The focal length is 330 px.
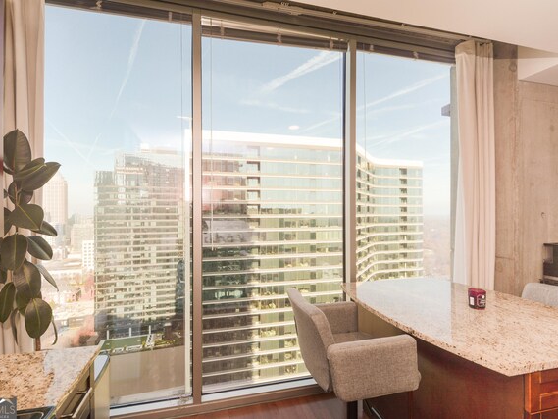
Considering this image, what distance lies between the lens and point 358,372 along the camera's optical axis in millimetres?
1500

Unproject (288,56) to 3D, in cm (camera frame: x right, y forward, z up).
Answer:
(8, 278, 129)

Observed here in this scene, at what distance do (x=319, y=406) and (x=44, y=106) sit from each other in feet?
9.37

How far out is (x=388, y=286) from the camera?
7.88 ft

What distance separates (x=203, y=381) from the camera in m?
2.54

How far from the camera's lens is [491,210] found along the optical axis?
9.82 ft

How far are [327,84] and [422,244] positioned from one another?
171 centimetres

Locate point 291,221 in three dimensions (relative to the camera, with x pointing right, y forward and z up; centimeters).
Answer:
(11, 278, -10)

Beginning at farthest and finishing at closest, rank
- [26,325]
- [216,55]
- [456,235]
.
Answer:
1. [456,235]
2. [216,55]
3. [26,325]

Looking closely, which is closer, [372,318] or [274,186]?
[372,318]

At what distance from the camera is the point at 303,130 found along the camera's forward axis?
2790 millimetres

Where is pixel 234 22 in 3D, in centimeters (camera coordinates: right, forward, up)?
(-34, 251, 144)

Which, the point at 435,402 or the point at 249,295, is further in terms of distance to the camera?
the point at 249,295

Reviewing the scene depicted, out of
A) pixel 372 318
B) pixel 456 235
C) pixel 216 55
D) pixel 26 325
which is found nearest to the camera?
pixel 26 325

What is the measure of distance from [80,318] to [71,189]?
2.94 ft

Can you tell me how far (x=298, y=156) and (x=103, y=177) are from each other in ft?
4.93

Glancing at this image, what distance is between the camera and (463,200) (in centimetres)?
295

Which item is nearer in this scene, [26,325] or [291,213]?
[26,325]

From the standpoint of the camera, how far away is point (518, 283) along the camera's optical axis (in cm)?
310

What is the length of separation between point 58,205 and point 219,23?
1.79 meters

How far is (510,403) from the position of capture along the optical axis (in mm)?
1301

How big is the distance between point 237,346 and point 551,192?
3.24m

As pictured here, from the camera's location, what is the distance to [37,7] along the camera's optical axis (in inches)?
77.5
